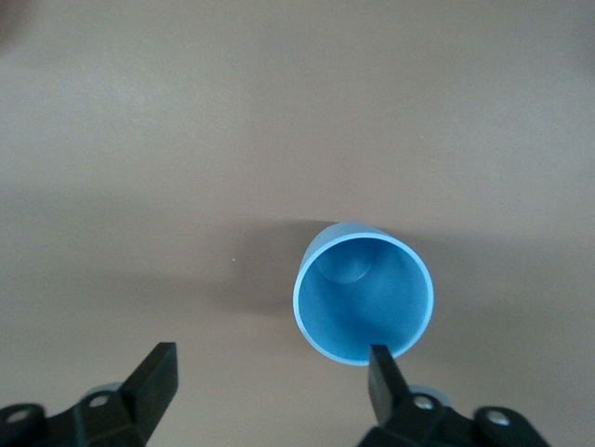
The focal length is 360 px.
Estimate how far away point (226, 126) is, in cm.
28.7
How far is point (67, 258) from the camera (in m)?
0.309
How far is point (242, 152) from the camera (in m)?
0.290
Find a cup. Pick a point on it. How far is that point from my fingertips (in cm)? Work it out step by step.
Where the fingertips would meet: at (276, 356), depth ~ 16.4 cm
Cup: at (363, 291), depth ~ 28.8 cm
Ahead = object depth - fingertip depth = 28.8 - 16.4 = 12.4 cm
Right of the fingertips ~ 6.1 cm
Down from the fingertips ~ -0.7 cm
Straight-line distance = sqrt(ahead**2 + right**2 + down**2) = sqrt(12.4**2 + 6.1**2 + (-0.7)**2) = 13.8 cm
